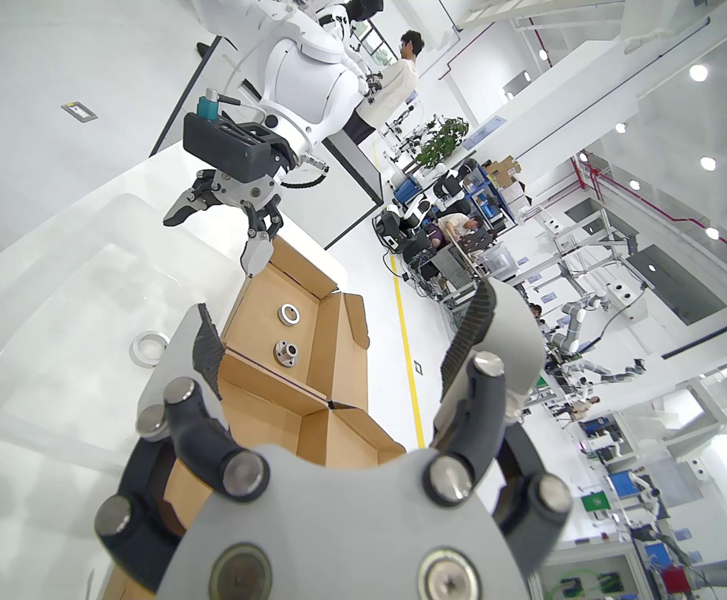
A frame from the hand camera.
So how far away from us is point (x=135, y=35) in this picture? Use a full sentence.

The camera sees point (x=135, y=35) at a depth of 219 cm.

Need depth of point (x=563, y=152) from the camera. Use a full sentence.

Point (x=563, y=152) sits 427 cm from the camera.

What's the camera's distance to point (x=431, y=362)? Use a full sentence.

In camera coordinates, point (x=431, y=362) has a depth of 298 cm.

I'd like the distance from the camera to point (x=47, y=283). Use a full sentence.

From the viewpoint of this photo, point (x=47, y=283) is 32 cm away.

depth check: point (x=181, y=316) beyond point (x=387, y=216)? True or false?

false

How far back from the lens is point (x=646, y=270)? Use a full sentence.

The estimated depth of point (x=646, y=270) from the camera is 346 cm.

